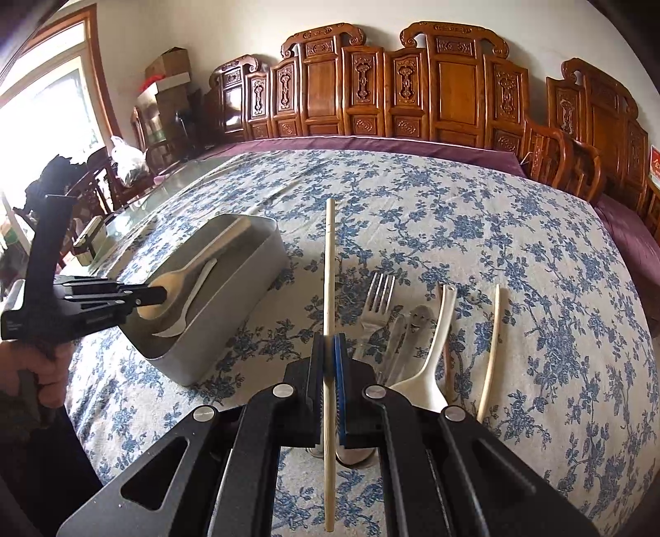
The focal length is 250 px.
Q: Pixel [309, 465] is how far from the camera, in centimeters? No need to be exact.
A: 15cm
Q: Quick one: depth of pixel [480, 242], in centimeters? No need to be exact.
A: 29cm
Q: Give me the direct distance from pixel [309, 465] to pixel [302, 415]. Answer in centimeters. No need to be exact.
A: 12cm
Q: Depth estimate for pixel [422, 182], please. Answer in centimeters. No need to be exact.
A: 43cm
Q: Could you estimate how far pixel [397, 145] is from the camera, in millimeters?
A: 943mm
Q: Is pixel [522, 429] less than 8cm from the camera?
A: no
